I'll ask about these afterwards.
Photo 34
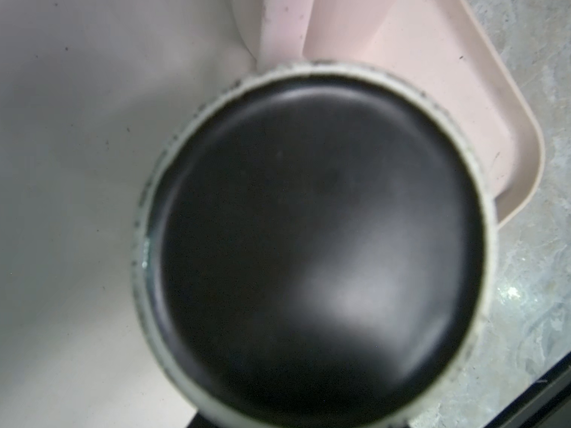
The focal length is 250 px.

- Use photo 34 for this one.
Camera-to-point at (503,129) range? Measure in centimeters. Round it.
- approx. 15cm
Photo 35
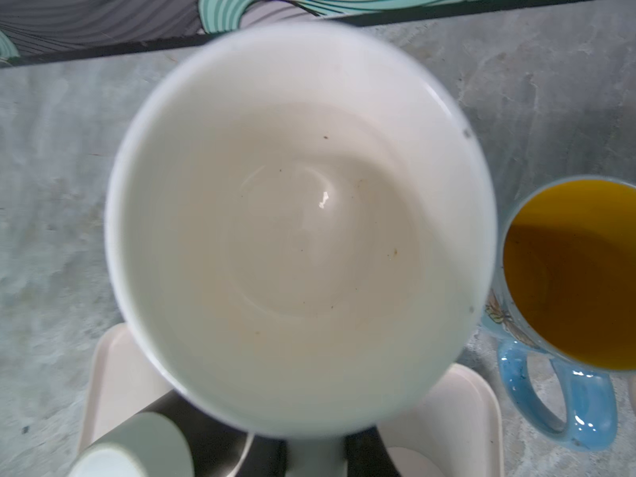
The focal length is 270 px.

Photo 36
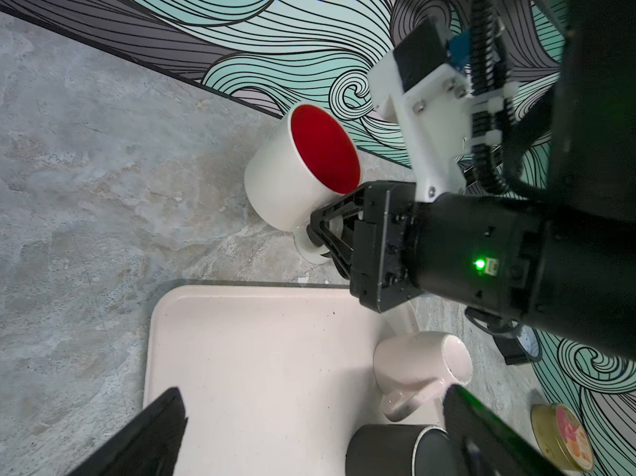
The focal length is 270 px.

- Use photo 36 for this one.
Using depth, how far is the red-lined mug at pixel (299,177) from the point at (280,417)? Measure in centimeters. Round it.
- approx. 23cm
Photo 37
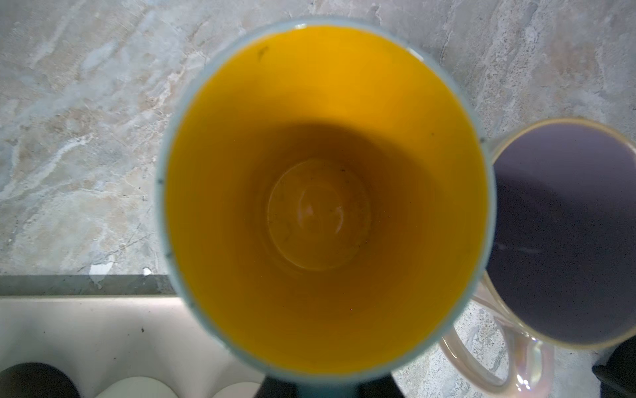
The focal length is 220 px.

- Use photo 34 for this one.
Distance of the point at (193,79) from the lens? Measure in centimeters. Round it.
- approx. 14cm
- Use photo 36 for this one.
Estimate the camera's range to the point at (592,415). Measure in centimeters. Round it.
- approx. 56cm
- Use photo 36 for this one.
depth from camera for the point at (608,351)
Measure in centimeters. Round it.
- approx. 10cm
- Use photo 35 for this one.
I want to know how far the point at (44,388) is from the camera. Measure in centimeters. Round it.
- approx. 30cm
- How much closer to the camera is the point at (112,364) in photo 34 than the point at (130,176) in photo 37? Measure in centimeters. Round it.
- 5cm
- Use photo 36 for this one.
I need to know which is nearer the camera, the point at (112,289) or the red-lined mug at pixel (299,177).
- the red-lined mug at pixel (299,177)
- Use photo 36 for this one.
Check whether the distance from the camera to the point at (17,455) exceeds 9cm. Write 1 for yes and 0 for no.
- 1
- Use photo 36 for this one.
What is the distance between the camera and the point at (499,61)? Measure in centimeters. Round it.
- approx. 13cm
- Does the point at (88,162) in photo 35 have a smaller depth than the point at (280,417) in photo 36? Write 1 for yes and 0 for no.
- 0
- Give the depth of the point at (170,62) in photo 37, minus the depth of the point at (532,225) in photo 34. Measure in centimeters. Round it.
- 5cm
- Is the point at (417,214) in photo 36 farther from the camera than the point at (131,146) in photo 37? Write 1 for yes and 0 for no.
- 0
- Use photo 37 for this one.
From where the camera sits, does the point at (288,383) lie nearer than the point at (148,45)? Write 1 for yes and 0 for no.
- 1
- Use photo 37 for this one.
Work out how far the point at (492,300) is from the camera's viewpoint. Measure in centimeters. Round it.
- approx. 9cm
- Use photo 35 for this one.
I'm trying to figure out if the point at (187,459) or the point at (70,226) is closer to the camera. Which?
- the point at (187,459)
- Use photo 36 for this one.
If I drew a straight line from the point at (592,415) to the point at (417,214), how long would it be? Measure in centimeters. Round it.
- approx. 76cm
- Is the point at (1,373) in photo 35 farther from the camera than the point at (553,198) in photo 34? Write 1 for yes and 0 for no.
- 1
